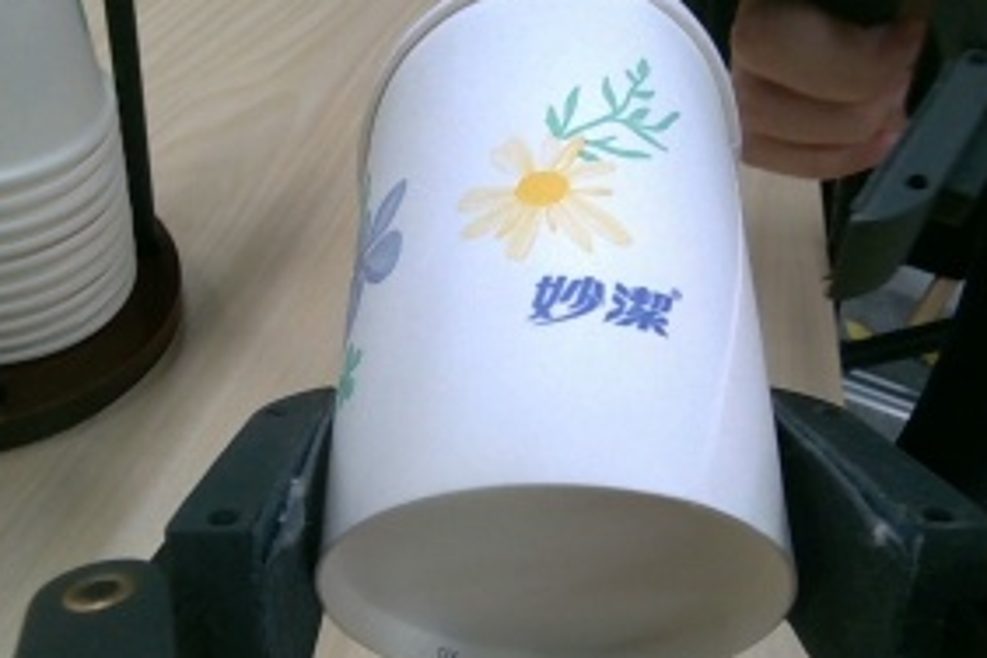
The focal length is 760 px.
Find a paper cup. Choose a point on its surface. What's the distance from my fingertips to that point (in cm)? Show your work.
Where the fingertips would meet: at (538, 446), depth ≈ 11.4 cm
Paper cup: at (558, 554), depth ≈ 7.2 cm
Ahead = object depth − fingertip depth = 7.2 − 11.4 = -4.2 cm
Right of the fingertips ≈ -0.2 cm
Down from the fingertips ≈ 0.8 cm
Straight-line distance = √(ahead² + right² + down²) = √((-4.2)² + (-0.2)² + 0.8²) = 4.3 cm
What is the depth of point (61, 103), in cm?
15.4
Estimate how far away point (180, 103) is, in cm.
29.4
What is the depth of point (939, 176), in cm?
11.4
